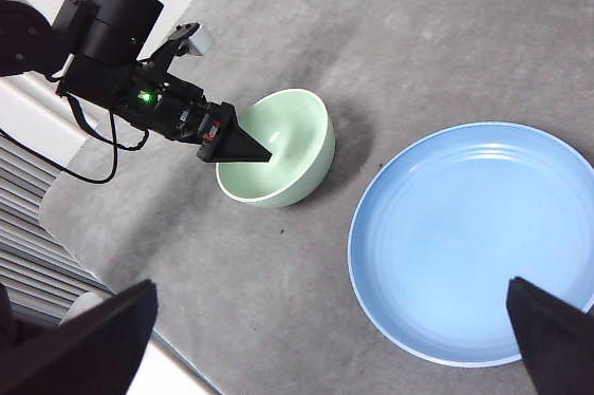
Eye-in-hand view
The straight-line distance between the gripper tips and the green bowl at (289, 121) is 0.427 metres.
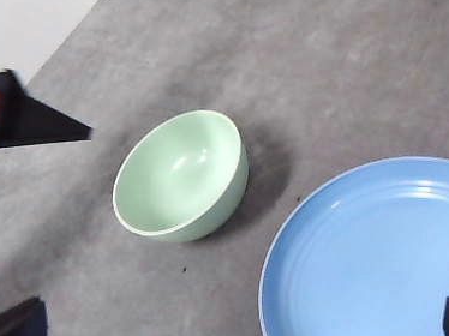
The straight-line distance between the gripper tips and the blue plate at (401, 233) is 0.304 metres.
